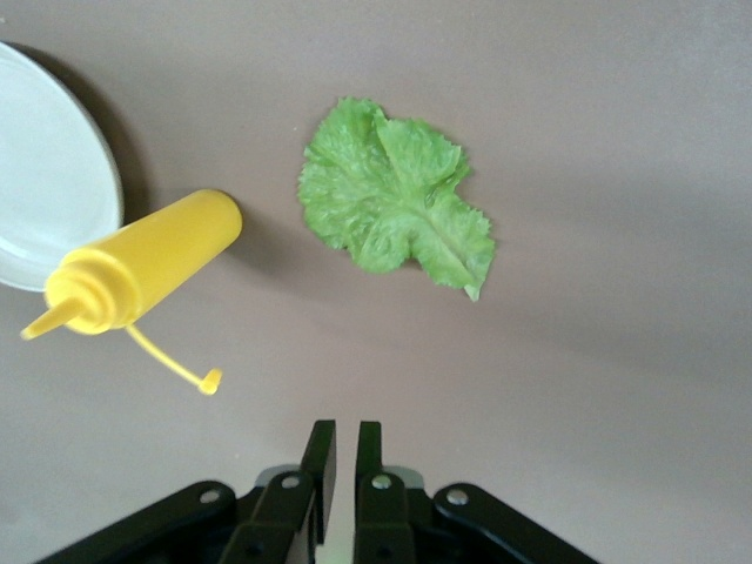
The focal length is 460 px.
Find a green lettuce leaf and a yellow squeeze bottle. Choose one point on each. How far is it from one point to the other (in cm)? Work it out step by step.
Green lettuce leaf: at (394, 194), depth ≈ 31.8 cm
Yellow squeeze bottle: at (142, 264), depth ≈ 24.4 cm
Gap across the image ≈ 14.8 cm
Depth gap = 31.8 - 24.4 = 7.4 cm
Distance = sqrt(gap across the image^2 + depth gap^2) = sqrt(14.8^2 + 7.4^2) = 16.5 cm
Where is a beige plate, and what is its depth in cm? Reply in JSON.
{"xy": [47, 176], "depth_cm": 35.4}
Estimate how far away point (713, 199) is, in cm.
29.5
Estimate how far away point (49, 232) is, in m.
0.376
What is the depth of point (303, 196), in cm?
32.9
